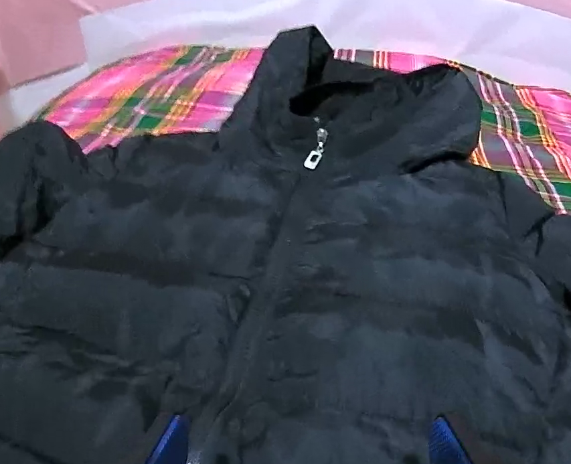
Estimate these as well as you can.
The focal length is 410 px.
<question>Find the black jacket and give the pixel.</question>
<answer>(308,279)</answer>
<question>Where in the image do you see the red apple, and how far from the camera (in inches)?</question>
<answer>no red apple in view</answer>
